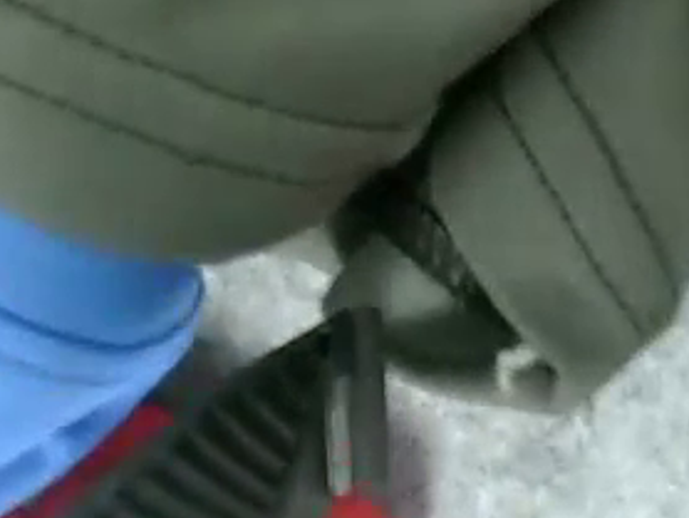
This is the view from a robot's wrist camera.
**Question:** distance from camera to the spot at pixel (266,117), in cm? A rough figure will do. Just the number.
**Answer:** 10

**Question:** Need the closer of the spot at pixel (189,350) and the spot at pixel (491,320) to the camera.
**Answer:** spot at pixel (491,320)

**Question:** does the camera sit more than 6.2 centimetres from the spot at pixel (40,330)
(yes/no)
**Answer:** Yes

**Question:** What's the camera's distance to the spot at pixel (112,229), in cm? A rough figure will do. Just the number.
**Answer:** 11

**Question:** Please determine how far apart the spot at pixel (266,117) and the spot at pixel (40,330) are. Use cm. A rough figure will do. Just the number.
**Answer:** 3

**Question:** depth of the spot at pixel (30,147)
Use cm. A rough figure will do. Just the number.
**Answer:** 10

